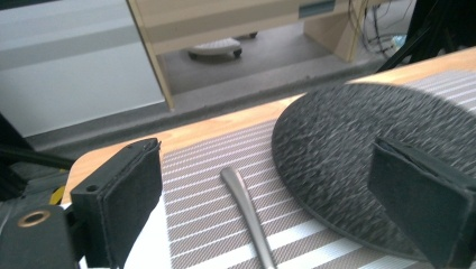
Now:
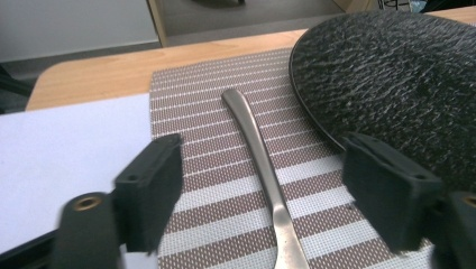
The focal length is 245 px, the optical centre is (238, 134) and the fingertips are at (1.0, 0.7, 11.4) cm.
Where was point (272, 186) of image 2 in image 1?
[264, 253]
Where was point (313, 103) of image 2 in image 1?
[292, 177]
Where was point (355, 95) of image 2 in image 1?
[328, 163]
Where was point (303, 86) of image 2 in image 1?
[284, 162]
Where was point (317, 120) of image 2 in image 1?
[295, 192]
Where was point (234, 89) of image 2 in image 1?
[229, 166]
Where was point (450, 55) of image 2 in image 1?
[405, 116]
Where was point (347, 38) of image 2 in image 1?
[319, 110]
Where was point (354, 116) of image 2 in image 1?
[327, 182]
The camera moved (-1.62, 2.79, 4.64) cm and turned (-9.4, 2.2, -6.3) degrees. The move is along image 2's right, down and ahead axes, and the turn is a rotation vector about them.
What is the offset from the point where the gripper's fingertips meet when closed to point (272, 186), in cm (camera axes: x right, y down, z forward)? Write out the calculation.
In image 1: (264, 253)
Lens distortion: small
Corrected for the turn = (264, 253) rotated by (9.4, -2.2, 6.3) degrees = (243, 208)
Disparity in x = 243 − 272 = -29 px
Pixels from centre = 243 − 238 = 5 px
Depth = (focal length × move right − pixels from centre × move ahead) ÷ disparity = (245 × (-1.62) − 5 × 4.64) ÷ (-29) = (-396.9 − 23.2) ÷ (-29) = -420.1 ÷ (-29) = 14.5 cm
Right of the camera = (x − centre x) × depth ÷ focal length = (272 − 238) × 14.5 ÷ 245 = 2.0 cm
Down from the camera = (y − centre y) × depth ÷ focal length = (186 − 134) × 14.5 ÷ 245 = 3.1 cm
Offset = (right, down, depth) − fingertips = (2.0, 3.1, 14.5) − (1.0, 0.7, 11.4) = (1.0, 2.4, 3.1) cm
Between the fingers? no
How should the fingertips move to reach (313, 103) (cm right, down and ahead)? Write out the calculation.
In image 1: (292, 177)
Lens distortion: small
Corrected for the turn = (292, 177) rotated by (9.4, -2.2, 6.3) degrees = (279, 141)
Disparity in y = 141 − 103 = 38 px
Pixels from centre = 141 − 134 = 7 px
Depth = (focal length × move down − pixels from centre × move ahead) ÷ disparity = (245 × 2.79 − 7 × 4.64) ÷ 38 = (683.55 − 32.48) ÷ 38 = 651.07 ÷ 38 = 17.1 cm
Right of the camera = (x − centre x) × depth ÷ focal length = (313 − 238) × 17.1 ÷ 245 = 5.2 cm
Down from the camera = (y − centre y) × depth ÷ focal length = (103 − 134) × 17.1 ÷ 245 = -2.2 cm
Offset = (right, down, depth) − fingertips = (5.2, -2.2, 17.1) − (1.0, 0.7, 11.4) = (4.2, -2.9, 5.7) cm
Between the fingers? no
